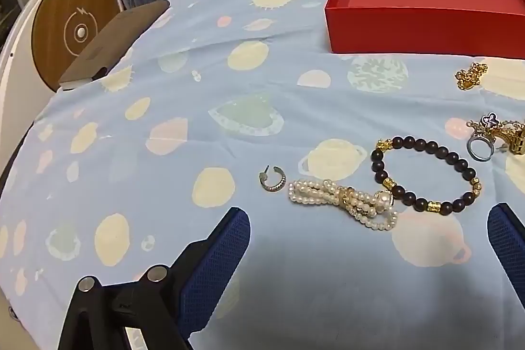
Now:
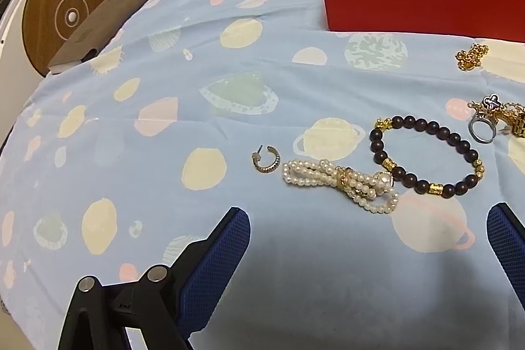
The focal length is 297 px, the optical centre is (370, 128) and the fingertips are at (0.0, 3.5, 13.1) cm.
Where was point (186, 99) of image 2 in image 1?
[196, 119]
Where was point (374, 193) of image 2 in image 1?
[374, 211]
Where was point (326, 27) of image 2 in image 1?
[329, 50]
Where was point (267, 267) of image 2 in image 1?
[272, 278]
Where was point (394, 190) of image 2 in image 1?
[393, 208]
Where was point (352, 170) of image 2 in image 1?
[353, 190]
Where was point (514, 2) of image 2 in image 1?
[513, 20]
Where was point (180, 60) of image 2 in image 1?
[189, 81]
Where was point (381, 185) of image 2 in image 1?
[381, 204]
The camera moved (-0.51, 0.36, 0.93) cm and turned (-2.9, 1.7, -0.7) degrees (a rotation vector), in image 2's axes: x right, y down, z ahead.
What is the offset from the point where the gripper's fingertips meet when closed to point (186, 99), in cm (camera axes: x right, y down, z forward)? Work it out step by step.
Match in image 1: (196, 119)
Lens distortion: too large to triangulate
Estimated depth ~ 21.1 cm
Right of the camera ~ -15.3 cm
Down from the camera ~ -2.4 cm
From the fingertips = (right, down, depth) - fingertips = (-15.3, -2.4, 21.1) - (0.0, 3.5, 13.1) = (-15.3, -5.9, 8.0) cm
Between the fingers? no
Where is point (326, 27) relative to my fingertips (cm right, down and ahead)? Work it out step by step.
Match in image 1: (329, 50)
Lens distortion: small
Corrected for the turn = (329, 50) rotated by (2.9, -1.7, 0.7) degrees = (320, 33)
Shift in x = 320 - 326 = -6 px, too small to triangulate
Estimated depth ~ 26.2 cm
Right of the camera ~ -4.1 cm
Down from the camera ~ -9.3 cm
From the fingertips = (right, down, depth) - fingertips = (-4.1, -9.3, 26.2) - (0.0, 3.5, 13.1) = (-4.1, -12.8, 13.1) cm
Between the fingers? no
